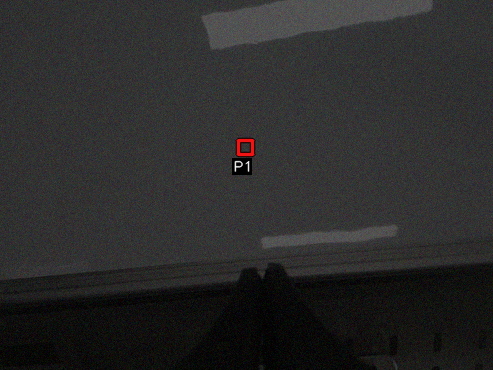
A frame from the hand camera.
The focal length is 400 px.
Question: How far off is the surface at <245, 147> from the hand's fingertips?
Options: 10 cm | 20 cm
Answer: 20 cm

